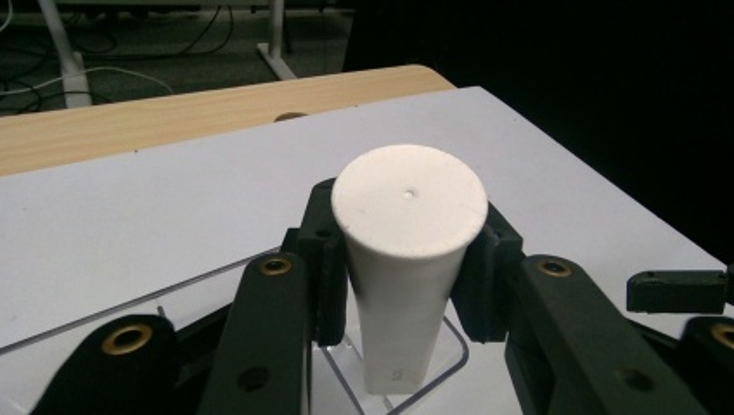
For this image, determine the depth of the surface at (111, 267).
Maybe 214 mm.

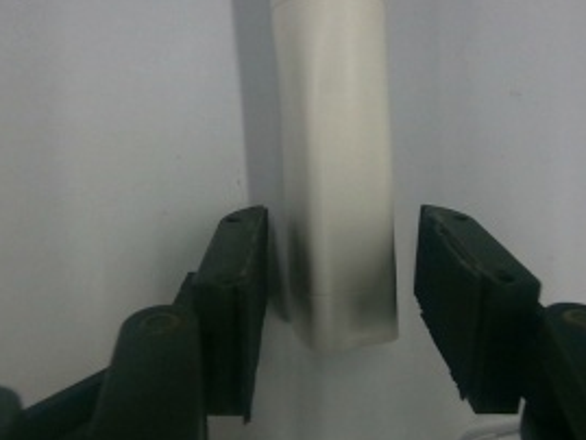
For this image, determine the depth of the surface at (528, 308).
Maybe 68 mm.

